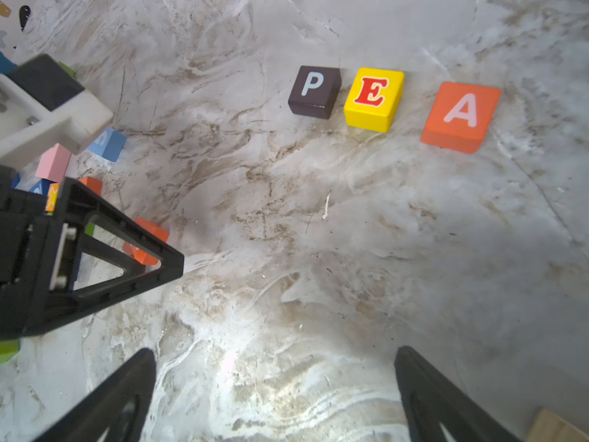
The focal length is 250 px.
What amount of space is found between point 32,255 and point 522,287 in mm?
228

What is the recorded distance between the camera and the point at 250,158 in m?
0.20

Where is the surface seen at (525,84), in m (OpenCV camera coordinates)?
(0.132, -0.074, 0.154)

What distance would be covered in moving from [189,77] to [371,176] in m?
0.20

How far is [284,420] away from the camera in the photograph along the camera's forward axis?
6.13 inches

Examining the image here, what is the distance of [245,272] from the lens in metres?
0.18

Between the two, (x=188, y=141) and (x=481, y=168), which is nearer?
(x=481, y=168)

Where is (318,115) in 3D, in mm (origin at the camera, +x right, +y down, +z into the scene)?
(17, -73, 185)

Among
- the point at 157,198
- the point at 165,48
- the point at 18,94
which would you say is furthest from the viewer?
the point at 165,48

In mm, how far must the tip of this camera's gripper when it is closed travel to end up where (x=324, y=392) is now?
78

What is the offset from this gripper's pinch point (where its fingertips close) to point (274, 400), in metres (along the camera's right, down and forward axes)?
(-0.007, 0.057, 0.065)

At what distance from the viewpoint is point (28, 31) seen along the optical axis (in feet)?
1.28

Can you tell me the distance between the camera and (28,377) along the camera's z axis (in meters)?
0.23

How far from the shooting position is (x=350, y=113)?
16.5 cm

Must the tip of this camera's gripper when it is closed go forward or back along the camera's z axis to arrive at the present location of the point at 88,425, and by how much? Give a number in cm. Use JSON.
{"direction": "back", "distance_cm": 3.6}

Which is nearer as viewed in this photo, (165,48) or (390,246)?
(390,246)

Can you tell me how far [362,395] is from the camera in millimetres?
147

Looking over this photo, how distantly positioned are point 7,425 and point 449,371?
0.40 metres

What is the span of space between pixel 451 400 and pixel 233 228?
0.16m

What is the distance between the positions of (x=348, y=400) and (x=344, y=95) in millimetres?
188

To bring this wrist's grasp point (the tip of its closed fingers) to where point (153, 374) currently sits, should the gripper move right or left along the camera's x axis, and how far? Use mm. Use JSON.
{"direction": "left", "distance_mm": 47}

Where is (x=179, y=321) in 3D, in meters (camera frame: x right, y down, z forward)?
(-0.093, 0.075, 0.192)

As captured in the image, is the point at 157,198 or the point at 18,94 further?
the point at 157,198

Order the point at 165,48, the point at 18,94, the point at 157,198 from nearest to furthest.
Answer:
the point at 18,94, the point at 157,198, the point at 165,48

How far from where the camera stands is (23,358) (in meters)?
0.24

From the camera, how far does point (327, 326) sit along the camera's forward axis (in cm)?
15.9

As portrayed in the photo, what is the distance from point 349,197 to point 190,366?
0.16m
